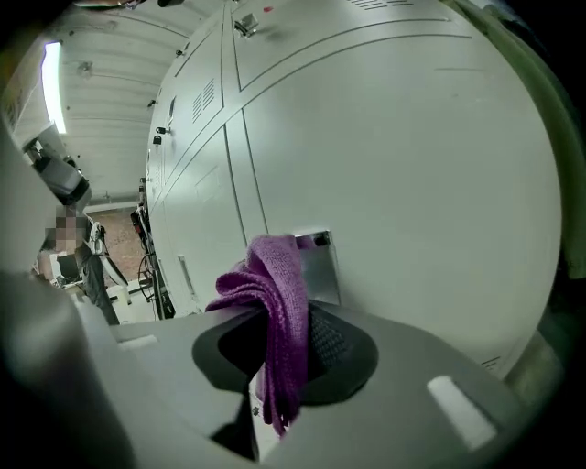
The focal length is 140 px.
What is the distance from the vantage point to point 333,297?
106mm

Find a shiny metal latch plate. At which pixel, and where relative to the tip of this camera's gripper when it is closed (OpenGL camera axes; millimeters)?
(323, 270), offset (32, 23, 1)

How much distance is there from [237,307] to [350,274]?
0.278ft

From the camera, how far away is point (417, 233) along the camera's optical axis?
7.1cm

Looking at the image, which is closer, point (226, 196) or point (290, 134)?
point (290, 134)

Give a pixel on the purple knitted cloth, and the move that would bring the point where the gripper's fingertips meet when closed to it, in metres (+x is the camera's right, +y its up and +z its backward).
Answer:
(280,311), offset (0.000, 0.003, 0.026)

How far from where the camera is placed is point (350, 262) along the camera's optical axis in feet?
0.313

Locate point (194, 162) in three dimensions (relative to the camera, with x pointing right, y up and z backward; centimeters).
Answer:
(-15.0, 10.8, -17.4)

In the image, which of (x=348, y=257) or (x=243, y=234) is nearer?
(x=348, y=257)

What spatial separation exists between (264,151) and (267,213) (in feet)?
0.188

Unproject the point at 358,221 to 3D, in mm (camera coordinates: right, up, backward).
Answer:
(45, 8, -88)

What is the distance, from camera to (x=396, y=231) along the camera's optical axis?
7.7 cm

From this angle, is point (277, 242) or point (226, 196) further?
point (226, 196)

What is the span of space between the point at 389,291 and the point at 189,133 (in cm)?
34.3

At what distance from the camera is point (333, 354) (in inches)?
2.36

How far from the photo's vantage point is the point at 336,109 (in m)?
0.079

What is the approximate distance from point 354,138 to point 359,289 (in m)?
0.108

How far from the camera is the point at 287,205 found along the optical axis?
112 mm

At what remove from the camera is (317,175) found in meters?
0.096

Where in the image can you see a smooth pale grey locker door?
(403,165)
